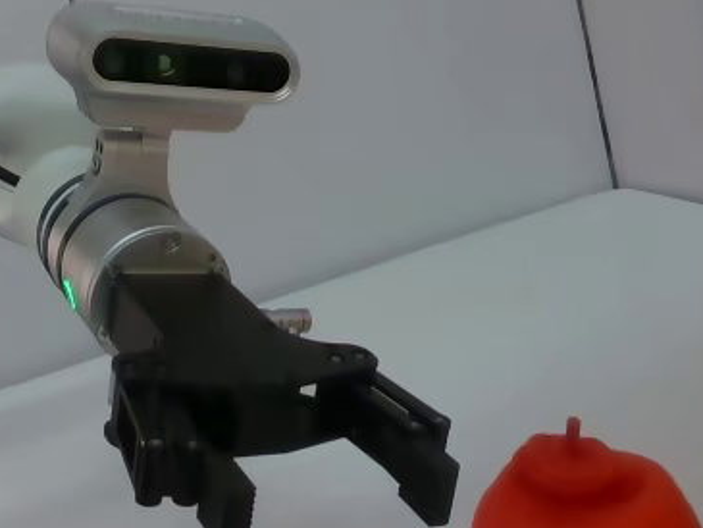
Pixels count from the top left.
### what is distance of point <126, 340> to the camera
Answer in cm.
43.8

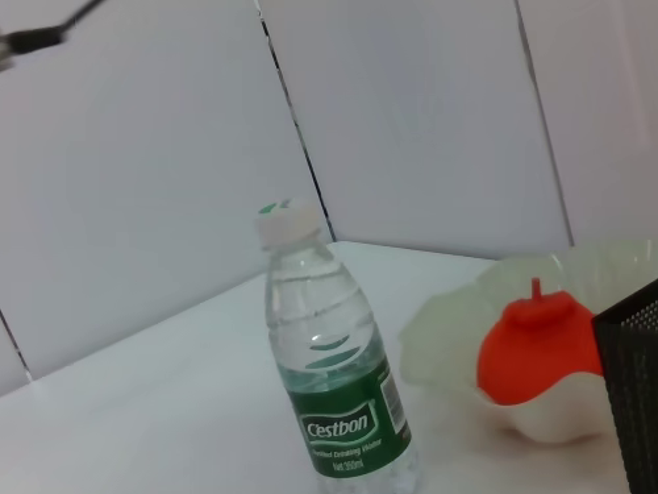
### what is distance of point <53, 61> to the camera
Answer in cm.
87.2

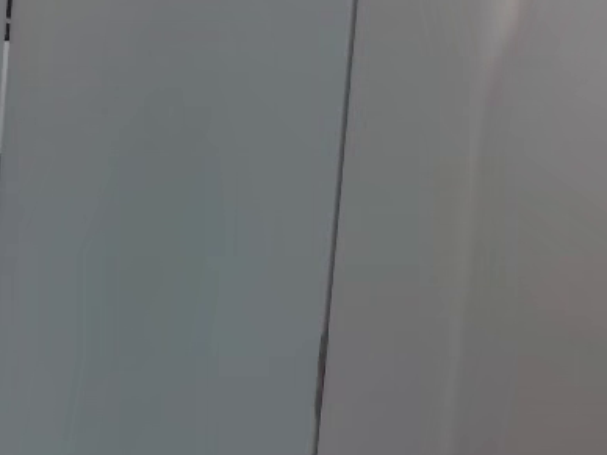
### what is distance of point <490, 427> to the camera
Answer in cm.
48.2

